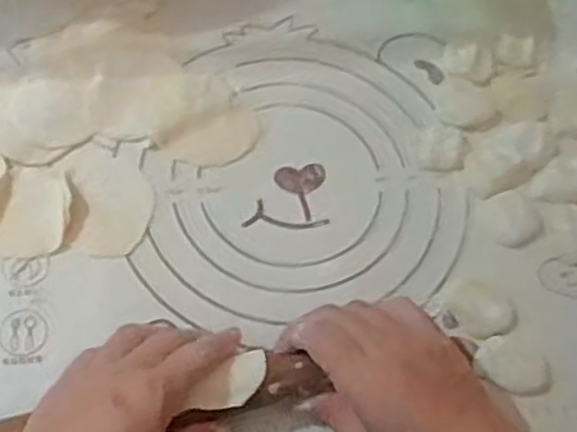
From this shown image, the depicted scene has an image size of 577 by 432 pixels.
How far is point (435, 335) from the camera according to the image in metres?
0.408

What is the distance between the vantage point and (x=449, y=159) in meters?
0.518

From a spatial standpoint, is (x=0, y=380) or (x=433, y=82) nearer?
(x=0, y=380)

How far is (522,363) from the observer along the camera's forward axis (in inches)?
18.21

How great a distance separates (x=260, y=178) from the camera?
50.4 cm

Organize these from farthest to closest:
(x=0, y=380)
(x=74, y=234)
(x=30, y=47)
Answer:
(x=30, y=47) → (x=74, y=234) → (x=0, y=380)

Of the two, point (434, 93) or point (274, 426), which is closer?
point (274, 426)

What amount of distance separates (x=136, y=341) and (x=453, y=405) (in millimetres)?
168

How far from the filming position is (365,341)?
392 millimetres

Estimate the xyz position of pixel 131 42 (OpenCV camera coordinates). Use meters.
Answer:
(-0.111, -0.121, 0.533)

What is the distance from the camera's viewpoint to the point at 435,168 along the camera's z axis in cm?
51.7

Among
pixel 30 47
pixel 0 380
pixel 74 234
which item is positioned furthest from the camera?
pixel 30 47

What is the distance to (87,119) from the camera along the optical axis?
19.77 inches

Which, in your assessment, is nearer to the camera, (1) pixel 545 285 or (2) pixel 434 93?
(1) pixel 545 285

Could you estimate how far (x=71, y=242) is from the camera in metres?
0.468

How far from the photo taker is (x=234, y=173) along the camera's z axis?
0.504m

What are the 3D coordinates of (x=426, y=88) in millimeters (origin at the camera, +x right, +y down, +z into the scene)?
(96, -88, 549)

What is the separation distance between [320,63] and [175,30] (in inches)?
4.18

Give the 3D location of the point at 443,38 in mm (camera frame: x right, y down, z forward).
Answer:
(111, -127, 570)

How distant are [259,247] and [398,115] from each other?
0.138 m

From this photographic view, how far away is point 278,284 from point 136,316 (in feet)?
0.298

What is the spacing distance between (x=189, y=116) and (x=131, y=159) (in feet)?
0.165

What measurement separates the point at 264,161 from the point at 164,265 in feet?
0.326
